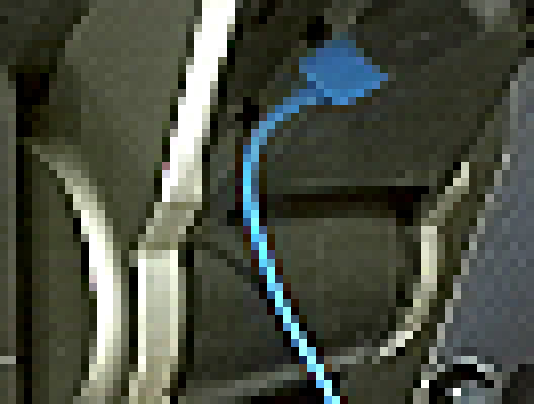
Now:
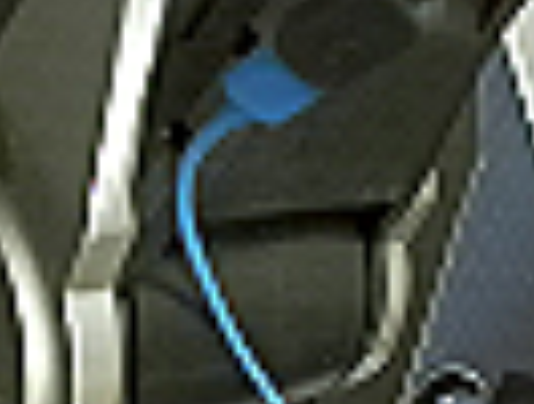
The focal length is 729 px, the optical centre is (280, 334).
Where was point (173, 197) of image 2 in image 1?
[239, 169]
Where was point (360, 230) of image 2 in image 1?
[397, 212]
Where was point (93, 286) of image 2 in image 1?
[162, 246]
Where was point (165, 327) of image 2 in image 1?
[221, 291]
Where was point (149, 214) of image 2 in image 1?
[215, 184]
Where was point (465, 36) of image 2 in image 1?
[514, 34]
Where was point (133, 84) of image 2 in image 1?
[209, 63]
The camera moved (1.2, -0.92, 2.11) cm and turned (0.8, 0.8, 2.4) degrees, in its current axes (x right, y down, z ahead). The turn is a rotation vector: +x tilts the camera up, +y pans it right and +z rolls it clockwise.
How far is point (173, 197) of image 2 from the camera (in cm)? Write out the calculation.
Match in image 1: (239, 169)
Lens distortion: small
Without the rotation = (239, 169) rotated by (-0.8, -0.8, -2.4) degrees = (222, 182)
Parallax in x = 222 - 173 = 49 px
Pixels from centre = 222 - 280 = -58 px
Depth = (focal length × move right - pixels from centre × move ahead) / parallax = (729 × 1.2 - (-58) × 2.11) / 49 = (874.8 - (-122.38)) / 49 = 997.18 / 49 = 20.4 cm
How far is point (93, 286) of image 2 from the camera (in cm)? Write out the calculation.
Match in image 1: (162, 246)
Lens distortion: small
Without the rotation = (162, 246) rotated by (-0.8, -0.8, -2.4) degrees = (148, 261)
Parallax in x = 148 - 93 = 55 px
Pixels from centre = 148 - 280 = -132 px
Depth = (focal length × move right - pixels from centre × move ahead) / parallax = (729 × 1.2 - (-132) × 2.11) / 55 = (874.8 - (-278.52)) / 55 = 1153.32 / 55 = 21.0 cm
